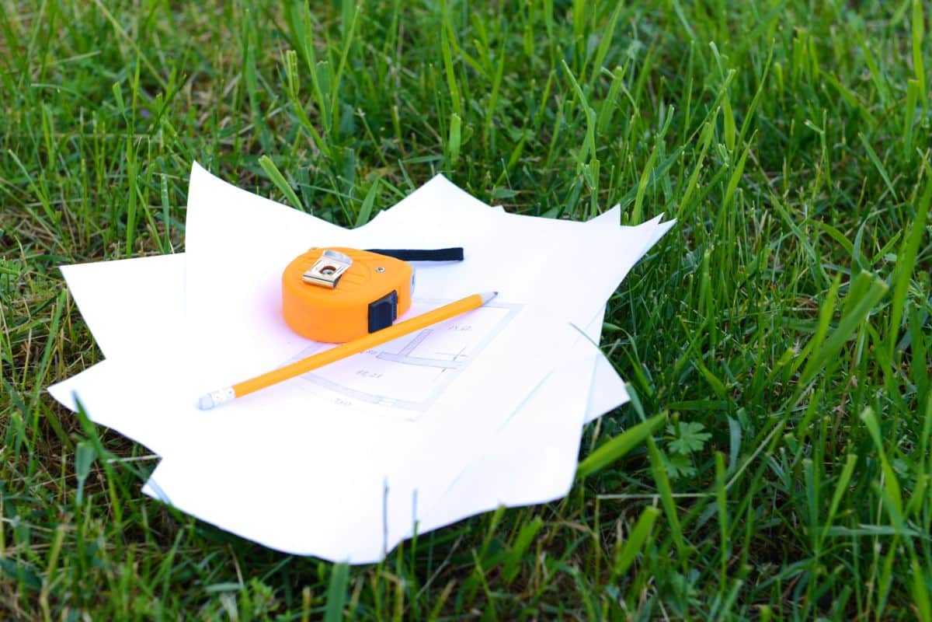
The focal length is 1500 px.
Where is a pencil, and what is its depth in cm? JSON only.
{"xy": [343, 351], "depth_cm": 83.1}
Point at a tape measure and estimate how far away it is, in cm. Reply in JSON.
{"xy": [350, 289], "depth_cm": 85.1}
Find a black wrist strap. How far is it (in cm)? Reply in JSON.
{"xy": [421, 253], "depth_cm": 91.9}
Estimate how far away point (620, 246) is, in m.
0.87
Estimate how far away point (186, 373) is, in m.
0.83
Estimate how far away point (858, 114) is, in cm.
108.2
